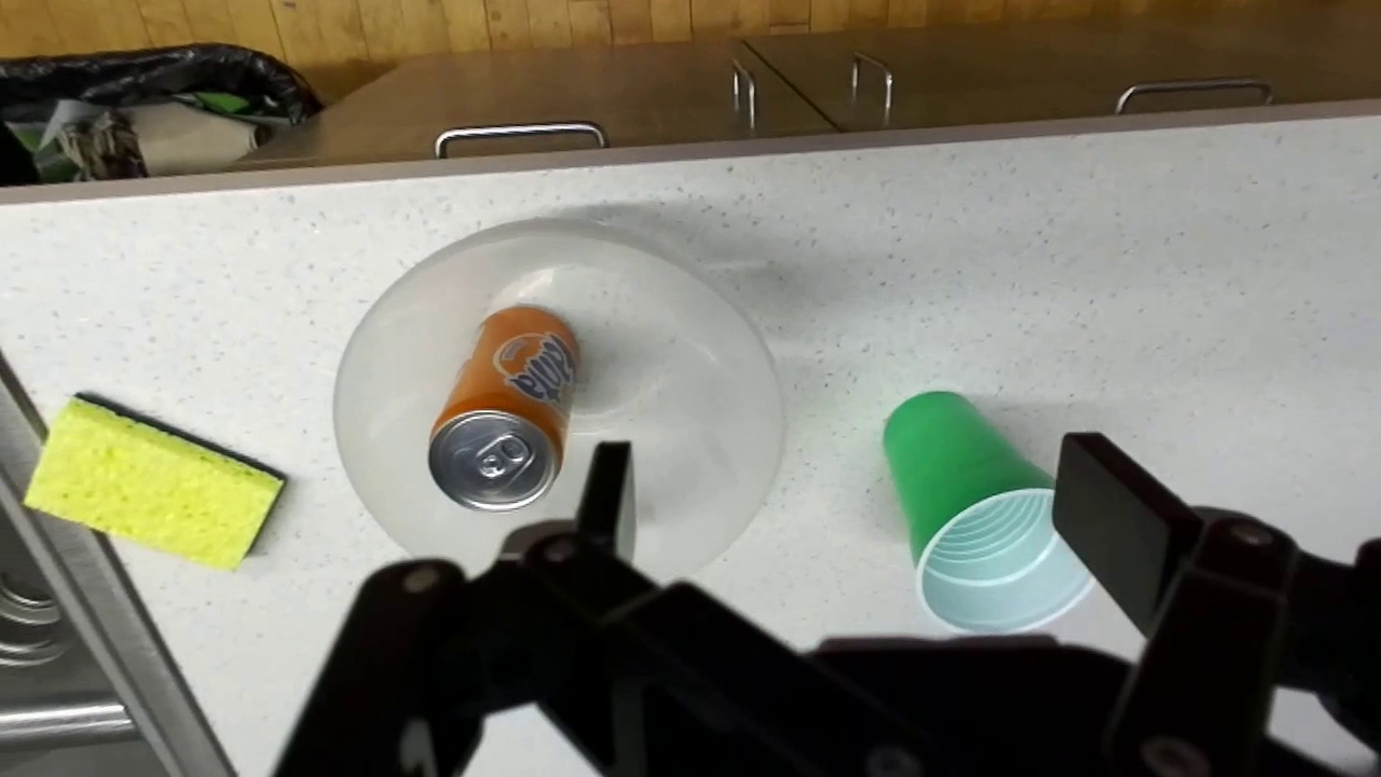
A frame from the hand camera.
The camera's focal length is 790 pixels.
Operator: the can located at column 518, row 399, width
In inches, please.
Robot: 2.0 inches
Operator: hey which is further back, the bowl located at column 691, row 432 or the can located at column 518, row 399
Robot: the bowl
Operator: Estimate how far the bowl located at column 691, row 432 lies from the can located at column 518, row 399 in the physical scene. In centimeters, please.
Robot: 14.5 centimeters
